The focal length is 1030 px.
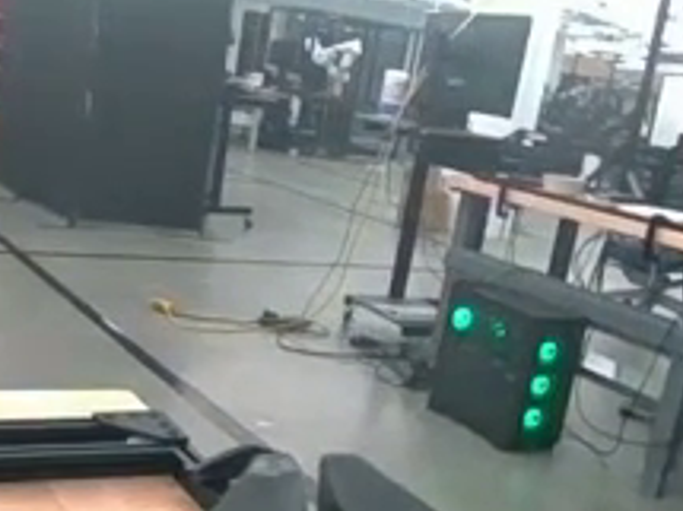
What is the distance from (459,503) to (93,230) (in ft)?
10.217

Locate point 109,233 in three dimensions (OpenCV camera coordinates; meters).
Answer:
(-1.265, -0.120, 5.539)

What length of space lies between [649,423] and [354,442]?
1101mm

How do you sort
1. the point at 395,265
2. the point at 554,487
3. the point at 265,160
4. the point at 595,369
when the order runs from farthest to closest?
the point at 265,160, the point at 395,265, the point at 595,369, the point at 554,487

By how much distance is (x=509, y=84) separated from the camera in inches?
178.66

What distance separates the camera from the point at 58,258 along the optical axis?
194.42 inches

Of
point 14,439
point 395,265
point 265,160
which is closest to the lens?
point 14,439

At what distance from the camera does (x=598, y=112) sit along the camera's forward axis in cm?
448.9

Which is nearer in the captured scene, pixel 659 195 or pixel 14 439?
pixel 14 439

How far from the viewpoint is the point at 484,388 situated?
3672mm

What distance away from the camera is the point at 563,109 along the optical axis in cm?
457.3

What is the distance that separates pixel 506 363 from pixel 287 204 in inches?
99.74

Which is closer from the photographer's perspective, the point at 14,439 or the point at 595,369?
the point at 14,439

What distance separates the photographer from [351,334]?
452.6cm

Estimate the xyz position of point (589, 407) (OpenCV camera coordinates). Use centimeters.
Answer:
(90.6, 57.1, 392.7)

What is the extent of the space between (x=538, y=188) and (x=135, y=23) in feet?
8.378

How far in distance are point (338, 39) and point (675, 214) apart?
2.773 meters

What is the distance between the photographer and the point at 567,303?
3.662 meters

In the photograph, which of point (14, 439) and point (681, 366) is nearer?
point (14, 439)

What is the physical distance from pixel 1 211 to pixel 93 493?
520.1 centimetres

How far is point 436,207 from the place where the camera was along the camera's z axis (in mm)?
5187

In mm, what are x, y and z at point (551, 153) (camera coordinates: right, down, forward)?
(803, -389, 4203)

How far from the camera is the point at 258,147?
6.041 m
